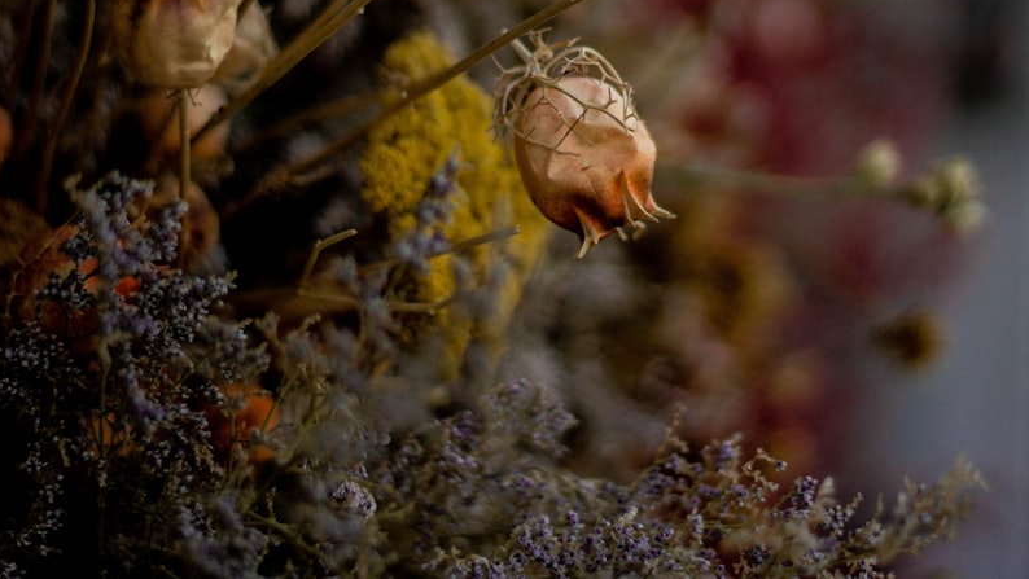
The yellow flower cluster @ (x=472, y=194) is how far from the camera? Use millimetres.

275

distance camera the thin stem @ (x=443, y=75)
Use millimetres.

240

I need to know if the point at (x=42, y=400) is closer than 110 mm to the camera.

Nope.

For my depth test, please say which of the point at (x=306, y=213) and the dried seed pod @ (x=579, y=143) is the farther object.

point at (x=306, y=213)

